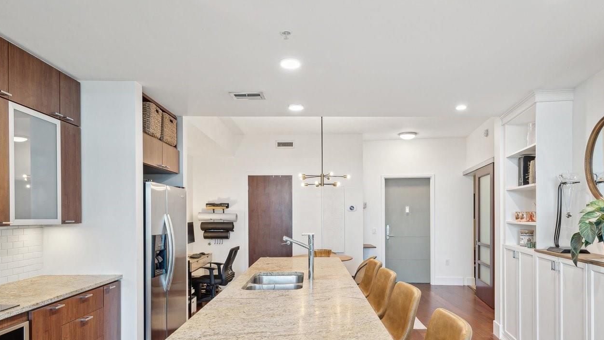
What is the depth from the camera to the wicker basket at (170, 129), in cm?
410.9
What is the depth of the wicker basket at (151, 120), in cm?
361.9
